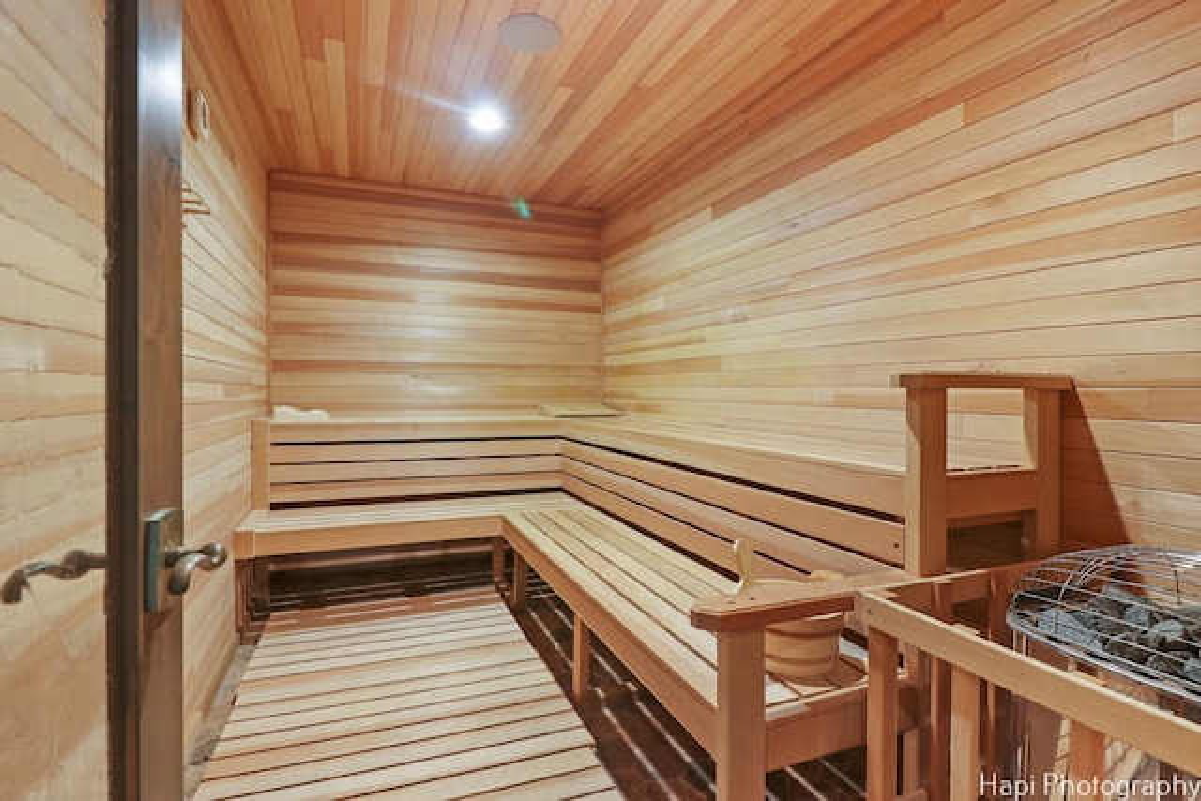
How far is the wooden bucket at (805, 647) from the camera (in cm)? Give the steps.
Endpoints: (764, 647), (839, 647)
Physical size ≈ 18.2 cm
Apparent size = 839 - 764 = 75 px
Focal length ≈ 600 px
Distance = focal length × physical size / apparent size = 600 × 18.2 / 75 = 145.6 cm
